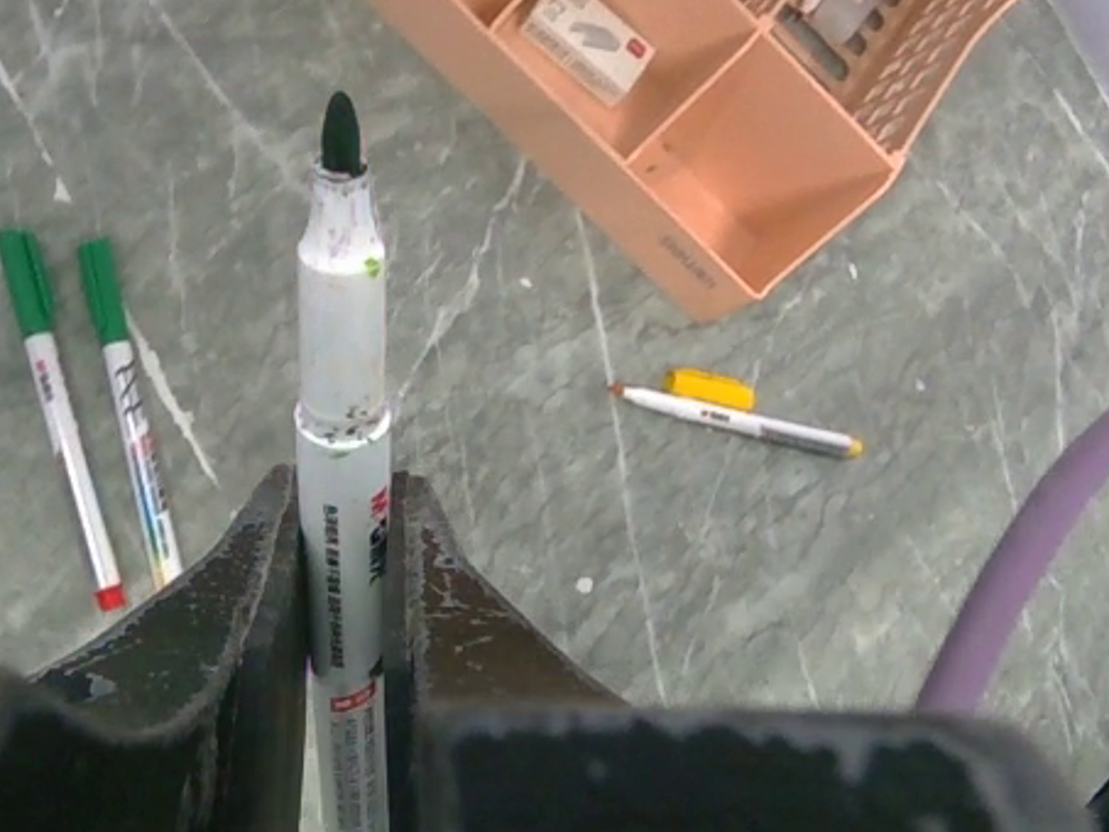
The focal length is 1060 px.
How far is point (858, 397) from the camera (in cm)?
51.6
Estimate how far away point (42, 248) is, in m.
0.391
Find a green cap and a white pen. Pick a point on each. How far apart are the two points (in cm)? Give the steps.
Green cap: at (99, 272), depth ~ 38.6 cm
White pen: at (343, 412), depth ~ 10.3 cm
Offset across the image ~ 11.2 cm
Depth offset = 38.6 - 10.3 = 28.3 cm
Straight-line distance = sqrt(offset across the image**2 + depth offset**2) = sqrt(11.2**2 + 28.3**2) = 30.4 cm
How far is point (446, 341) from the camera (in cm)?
44.3
